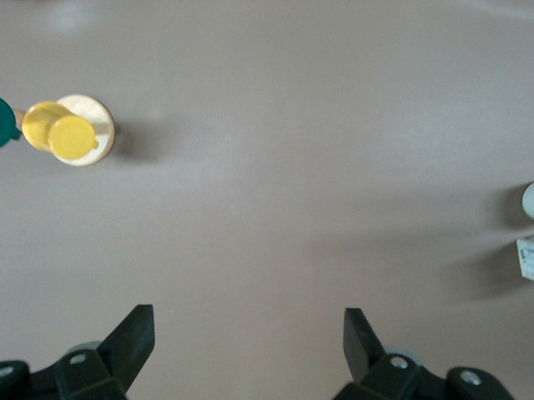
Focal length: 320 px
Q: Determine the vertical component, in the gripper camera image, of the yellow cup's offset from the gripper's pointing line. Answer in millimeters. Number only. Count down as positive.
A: -140
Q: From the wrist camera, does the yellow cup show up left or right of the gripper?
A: left
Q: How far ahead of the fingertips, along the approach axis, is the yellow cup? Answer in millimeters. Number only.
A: 293
